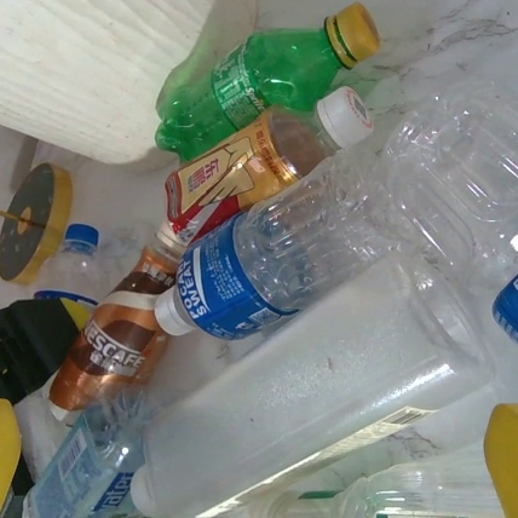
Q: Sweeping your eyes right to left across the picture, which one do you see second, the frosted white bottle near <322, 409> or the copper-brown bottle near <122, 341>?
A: the copper-brown bottle
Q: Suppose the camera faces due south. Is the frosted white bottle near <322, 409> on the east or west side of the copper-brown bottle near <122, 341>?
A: west
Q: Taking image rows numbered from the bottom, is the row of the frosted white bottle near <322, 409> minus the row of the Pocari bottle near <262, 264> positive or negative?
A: negative
